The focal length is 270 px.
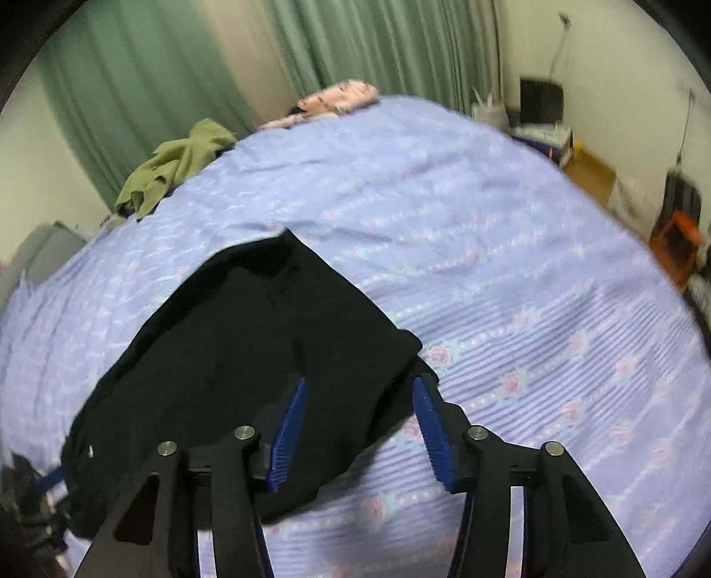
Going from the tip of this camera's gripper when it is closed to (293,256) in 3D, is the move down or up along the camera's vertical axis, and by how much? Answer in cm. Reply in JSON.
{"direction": "up", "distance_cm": 9.4}

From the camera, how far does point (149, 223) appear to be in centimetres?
53.2

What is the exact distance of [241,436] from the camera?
71 mm

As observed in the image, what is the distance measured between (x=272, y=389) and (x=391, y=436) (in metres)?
0.102

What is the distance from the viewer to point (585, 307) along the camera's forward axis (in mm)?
206

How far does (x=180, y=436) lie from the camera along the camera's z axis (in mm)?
194

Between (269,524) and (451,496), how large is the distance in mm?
137

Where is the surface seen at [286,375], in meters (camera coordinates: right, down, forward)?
(-0.059, 0.056, 0.213)

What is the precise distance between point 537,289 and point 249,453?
0.271 m

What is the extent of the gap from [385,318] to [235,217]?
33.5 cm

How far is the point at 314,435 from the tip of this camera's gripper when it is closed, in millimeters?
78

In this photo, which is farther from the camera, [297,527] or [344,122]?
[344,122]

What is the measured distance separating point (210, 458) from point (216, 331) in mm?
225

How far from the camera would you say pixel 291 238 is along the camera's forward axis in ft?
1.067

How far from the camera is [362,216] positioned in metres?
0.339

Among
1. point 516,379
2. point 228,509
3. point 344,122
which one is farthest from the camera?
point 344,122

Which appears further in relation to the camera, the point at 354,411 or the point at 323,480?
the point at 354,411

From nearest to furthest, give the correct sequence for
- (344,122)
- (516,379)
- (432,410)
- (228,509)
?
1. (228,509)
2. (432,410)
3. (516,379)
4. (344,122)

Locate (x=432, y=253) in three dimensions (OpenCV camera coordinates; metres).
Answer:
(0.077, -0.056, 0.282)

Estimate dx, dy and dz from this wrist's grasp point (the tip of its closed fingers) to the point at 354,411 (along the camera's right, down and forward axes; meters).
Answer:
(-0.005, 0.037, 0.053)

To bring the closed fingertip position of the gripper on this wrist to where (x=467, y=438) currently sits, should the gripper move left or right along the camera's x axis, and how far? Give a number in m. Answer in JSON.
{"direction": "right", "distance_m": 0.032}

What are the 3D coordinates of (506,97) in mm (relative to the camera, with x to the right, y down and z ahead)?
(1160, -1659, 1462)

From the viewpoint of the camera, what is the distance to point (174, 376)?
0.236 meters

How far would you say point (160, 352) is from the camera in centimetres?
26.3

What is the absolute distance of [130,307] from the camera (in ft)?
1.139

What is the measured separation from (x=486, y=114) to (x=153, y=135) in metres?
2.360

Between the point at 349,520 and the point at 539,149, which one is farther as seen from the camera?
the point at 539,149
